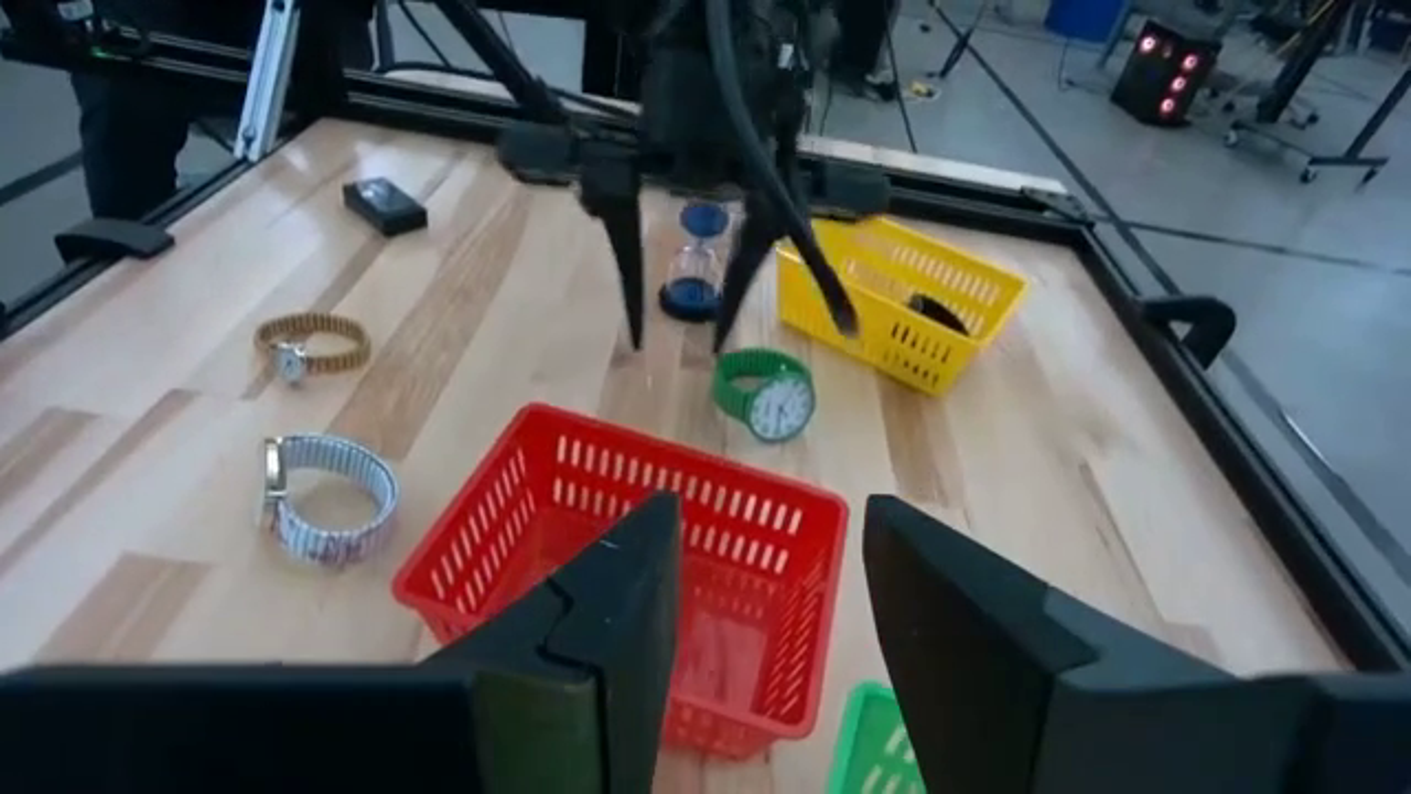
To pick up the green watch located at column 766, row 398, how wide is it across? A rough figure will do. The green watch located at column 766, row 398 is approximately 2 inches in width.
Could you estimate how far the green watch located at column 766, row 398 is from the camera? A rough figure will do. Along the camera's viewing axis, the green watch located at column 766, row 398 is 16 inches out.
